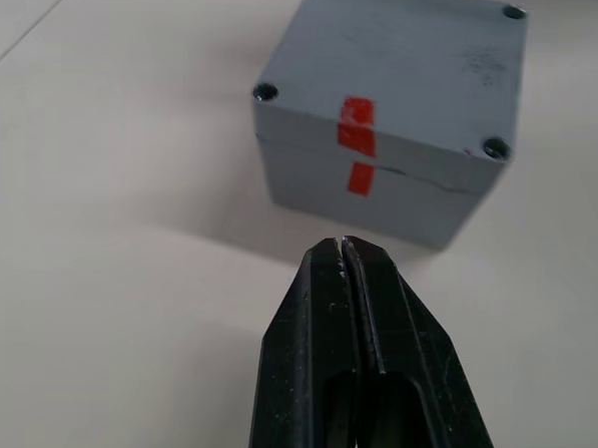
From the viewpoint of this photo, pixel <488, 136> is 10.3 centimetres away.
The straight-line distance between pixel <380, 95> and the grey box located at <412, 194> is 3.3 centimetres.
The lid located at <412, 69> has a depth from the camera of 11.5 centimetres.
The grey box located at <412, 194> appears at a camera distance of 12.4 centimetres.
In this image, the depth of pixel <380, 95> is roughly 11.0 centimetres.
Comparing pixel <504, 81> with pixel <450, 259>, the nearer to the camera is pixel <504, 81>.
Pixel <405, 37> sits 12.3 centimetres from the camera.
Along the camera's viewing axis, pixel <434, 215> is 13.0 centimetres out.
